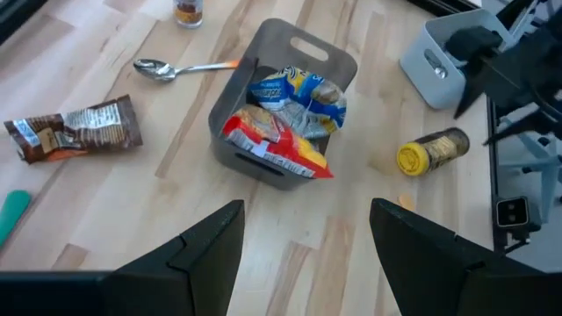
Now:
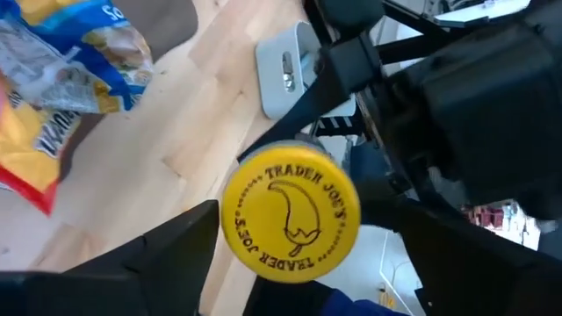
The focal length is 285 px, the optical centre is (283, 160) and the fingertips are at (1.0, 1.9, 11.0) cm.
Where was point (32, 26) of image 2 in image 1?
[294, 97]
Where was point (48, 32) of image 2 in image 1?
[299, 98]
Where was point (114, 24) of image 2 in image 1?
[320, 82]
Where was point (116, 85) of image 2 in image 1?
[331, 113]
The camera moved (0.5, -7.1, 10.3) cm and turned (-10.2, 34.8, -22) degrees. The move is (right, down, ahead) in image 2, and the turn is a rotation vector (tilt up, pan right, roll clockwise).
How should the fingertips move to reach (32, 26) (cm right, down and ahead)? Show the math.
Match in image 1: (294, 97)
Lens distortion: small
With the camera's turn undone = (294, 97) rotated by (10.2, -34.8, 22) degrees = (143, -1)
Shift in x = 143 − 32 = 111 px
Pixels from centre = 143 − 283 = -140 px
Depth = (focal length × move right − pixels from centre × move ahead) / shift = (285 × 0.5 − (-140) × 10.3) / 111 = (142.5 − (-1442)) / 111 = 1584.5 / 111 = 14.3 cm
Right of the camera ≈ -12.8 cm
Down from the camera ≈ -6.8 cm
Offset = (right, down, depth) − fingertips = (-12.8, -6.8, 14.3) − (1.0, 1.9, 11.0) = (-13.8, -8.7, 3.3) cm
Between the fingers? no
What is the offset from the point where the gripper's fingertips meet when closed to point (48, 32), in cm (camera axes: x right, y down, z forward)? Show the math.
Match in image 1: (299, 98)
Lens distortion: small
With the camera's turn undone = (299, 98) rotated by (10.2, -34.8, 22) degrees = (149, 4)
Shift in x = 149 − 48 = 101 px
Pixels from centre = 149 − 283 = -134 px
Depth = (focal length × move right − pixels from centre × move ahead) / shift = (285 × 0.5 − (-134) × 10.3) / 101 = (142.5 − (-1380.2)) / 101 = 1522.7 / 101 = 15.1 cm
Right of the camera = (x − centre x) × depth / focal length = (48 − 283) × 15.1 / 285 = -12.5 cm
Down from the camera = (y − centre y) × depth / focal length = (32 − 160) × 15.1 / 285 = -6.8 cm
Offset = (right, down, depth) − fingertips = (-12.5, -6.8, 15.1) − (1.0, 1.9, 11.0) = (-13.5, -8.7, 4.1) cm
Between the fingers? no
